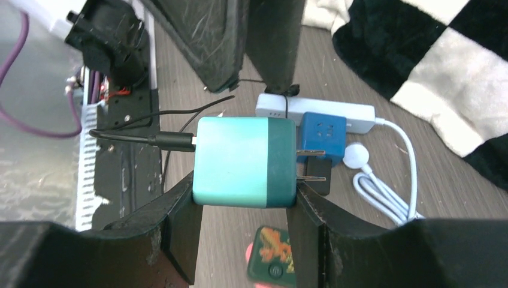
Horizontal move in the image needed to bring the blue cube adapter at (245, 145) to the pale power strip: right.
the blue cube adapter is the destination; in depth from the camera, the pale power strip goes closer
